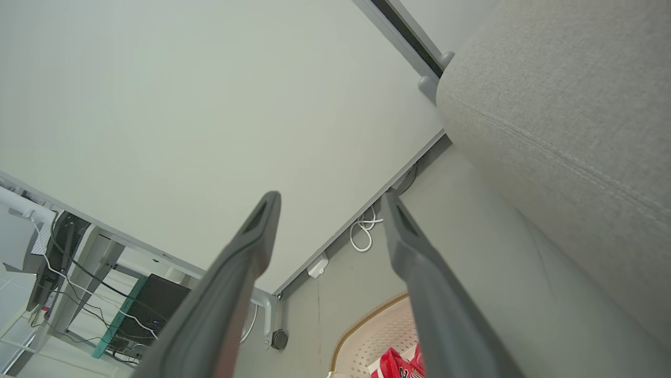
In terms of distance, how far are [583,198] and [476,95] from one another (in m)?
0.18

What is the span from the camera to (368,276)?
30.77 inches

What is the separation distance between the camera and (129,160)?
2.317 ft

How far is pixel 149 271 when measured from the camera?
7.098ft

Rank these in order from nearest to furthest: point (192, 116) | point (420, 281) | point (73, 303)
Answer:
point (420, 281)
point (192, 116)
point (73, 303)

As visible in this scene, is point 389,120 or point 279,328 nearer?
point 389,120

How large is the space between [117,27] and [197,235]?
61.2 cm

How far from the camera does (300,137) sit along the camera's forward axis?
28.65 inches

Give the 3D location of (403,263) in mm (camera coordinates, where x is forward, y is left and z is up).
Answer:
(80, -22, -24)

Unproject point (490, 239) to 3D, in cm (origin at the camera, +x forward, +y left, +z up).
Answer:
(55.0, -34.5, -11.6)

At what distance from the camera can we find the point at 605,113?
6.75 inches

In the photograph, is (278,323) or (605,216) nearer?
(605,216)

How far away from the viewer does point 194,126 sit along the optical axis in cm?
68.0

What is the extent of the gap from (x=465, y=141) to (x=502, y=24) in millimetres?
154

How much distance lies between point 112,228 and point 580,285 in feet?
3.93

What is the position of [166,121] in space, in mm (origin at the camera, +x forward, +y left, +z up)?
(665, 440, 174)

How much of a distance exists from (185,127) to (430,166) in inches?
29.08

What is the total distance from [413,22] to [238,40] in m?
0.43

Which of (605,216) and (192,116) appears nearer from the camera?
(605,216)

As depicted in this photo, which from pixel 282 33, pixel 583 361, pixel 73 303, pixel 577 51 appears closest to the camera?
pixel 577 51

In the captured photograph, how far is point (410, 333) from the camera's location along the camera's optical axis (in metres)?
0.51

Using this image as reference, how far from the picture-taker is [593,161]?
0.571 ft

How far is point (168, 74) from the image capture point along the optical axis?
0.61 meters
